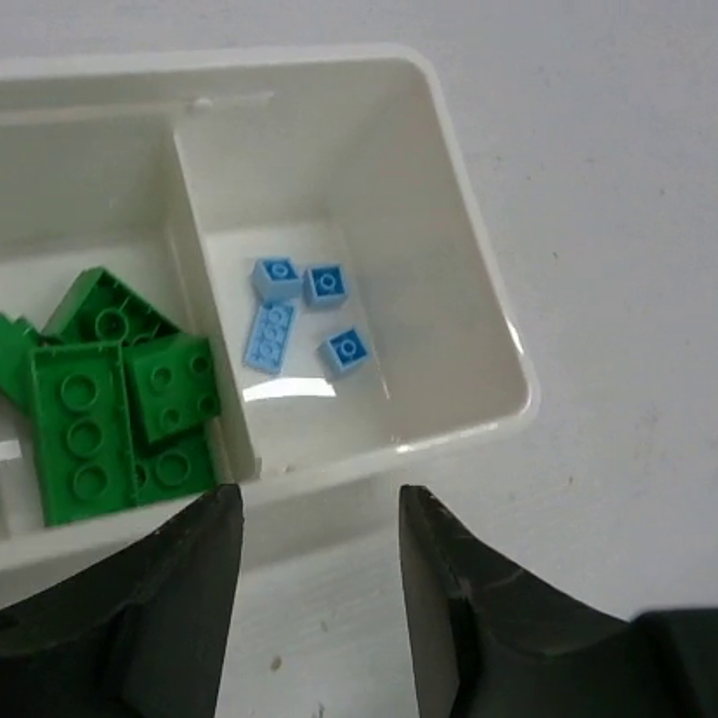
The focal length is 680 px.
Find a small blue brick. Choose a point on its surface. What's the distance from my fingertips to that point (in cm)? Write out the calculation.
Where the fingertips would meet: pixel (329, 500), depth ≈ 14.9 cm
Small blue brick: pixel (269, 339), depth ≈ 29.0 cm
Forward = object depth - fingertip depth = 29.0 - 14.9 = 14.1 cm
Right of the fingertips ≈ -3.1 cm
Down from the fingertips ≈ -5.3 cm
Distance = sqrt(forward^2 + right^2 + down^2) = sqrt(14.1^2 + (-3.1)^2 + (-5.3)^2) = 15.4 cm
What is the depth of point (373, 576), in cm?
28.7
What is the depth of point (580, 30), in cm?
39.0
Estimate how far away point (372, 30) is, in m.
0.349
